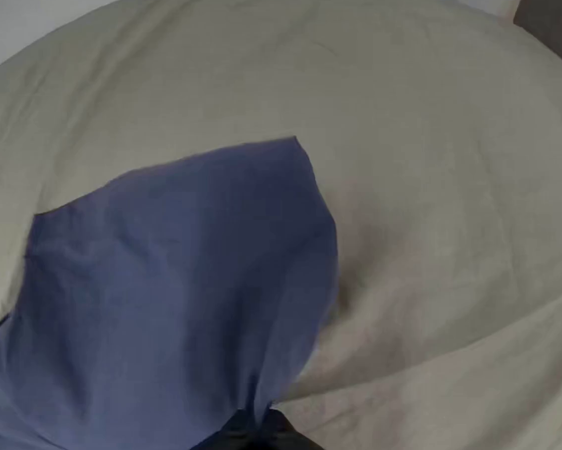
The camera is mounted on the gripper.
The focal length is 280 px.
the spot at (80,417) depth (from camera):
0.10 meters
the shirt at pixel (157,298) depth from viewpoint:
0.13 meters
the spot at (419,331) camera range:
0.12 meters
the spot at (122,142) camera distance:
0.18 meters
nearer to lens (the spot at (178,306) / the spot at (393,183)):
The spot at (178,306)
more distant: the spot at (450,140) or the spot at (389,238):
The spot at (450,140)
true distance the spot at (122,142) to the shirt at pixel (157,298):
0.12 meters
